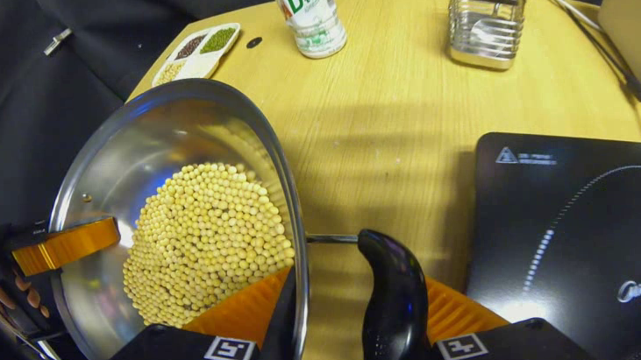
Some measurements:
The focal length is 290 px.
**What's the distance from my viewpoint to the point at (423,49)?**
About 29.1 cm.

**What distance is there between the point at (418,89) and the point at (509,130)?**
About 10.9 cm.

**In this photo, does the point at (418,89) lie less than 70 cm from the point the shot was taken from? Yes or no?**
Yes.

